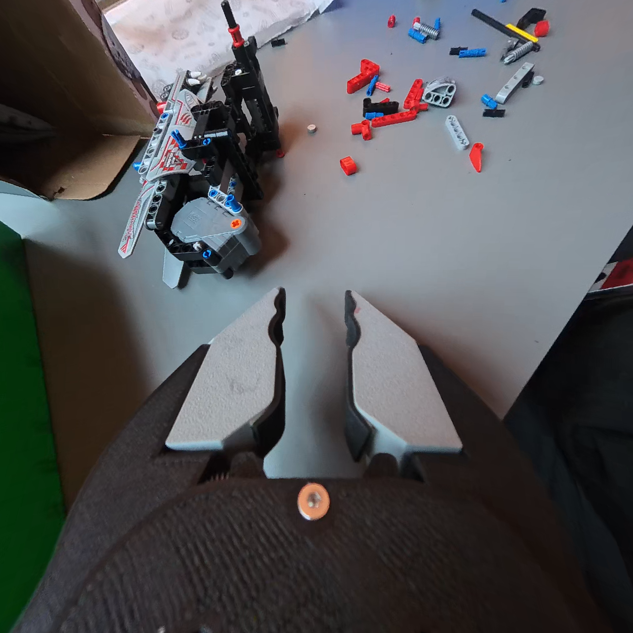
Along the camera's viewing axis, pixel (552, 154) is 20.6 centimetres out.
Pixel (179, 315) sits 18.5 centimetres from the camera.
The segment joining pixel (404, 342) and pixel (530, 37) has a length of 36.5 centimetres.
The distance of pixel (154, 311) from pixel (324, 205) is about 14.9 centimetres.
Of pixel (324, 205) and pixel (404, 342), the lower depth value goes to pixel (404, 342).
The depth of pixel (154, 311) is 18.8 centimetres.
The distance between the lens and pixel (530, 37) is 25.6 centimetres.
